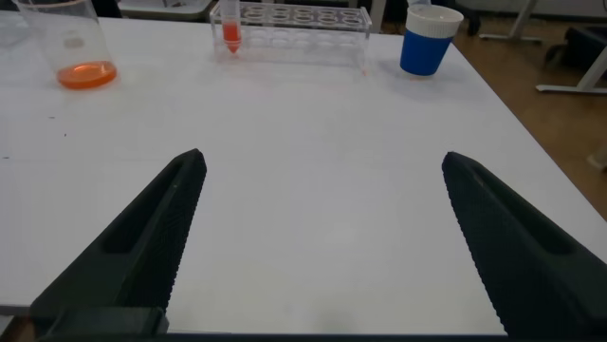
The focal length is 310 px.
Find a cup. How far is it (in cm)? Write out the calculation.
Pixel: (432, 20)
Endpoints: (404, 36), (449, 43)
Span in pixels = √((449 − 404)² + (43 − 36)²) = 46 px
True span ≈ 6.5 cm
Distance from the camera = focal length × true span ÷ span in pixels = 310 × 6.5 ÷ 46 = 43.8 cm
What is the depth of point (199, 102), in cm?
41.0
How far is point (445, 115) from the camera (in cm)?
41.5
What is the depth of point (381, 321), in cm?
21.9
